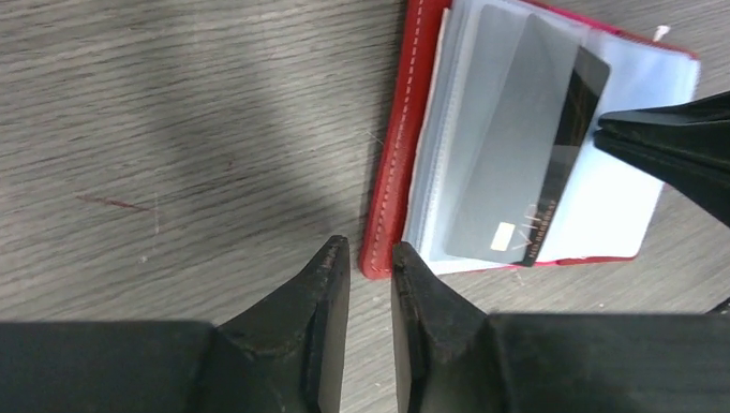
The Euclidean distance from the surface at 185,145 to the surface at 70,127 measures 27 millimetres.
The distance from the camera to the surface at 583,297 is 234 millimetres.
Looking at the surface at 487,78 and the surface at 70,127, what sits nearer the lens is the surface at 70,127.
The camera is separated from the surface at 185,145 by 126 millimetres.
